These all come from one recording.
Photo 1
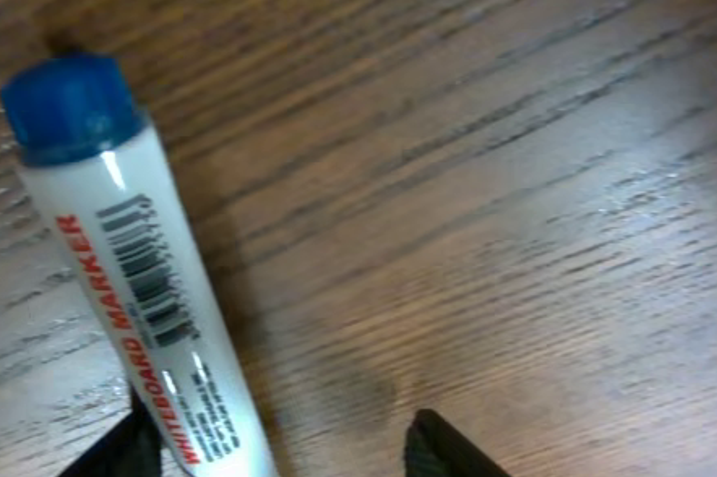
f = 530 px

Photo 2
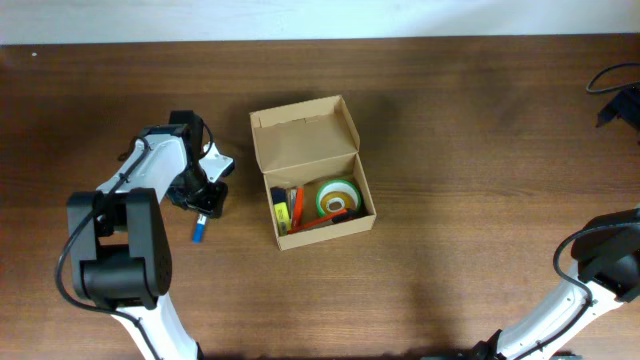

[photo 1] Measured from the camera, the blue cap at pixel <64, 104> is 5.3 centimetres away.
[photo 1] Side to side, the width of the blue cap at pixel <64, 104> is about 1.3 centimetres.
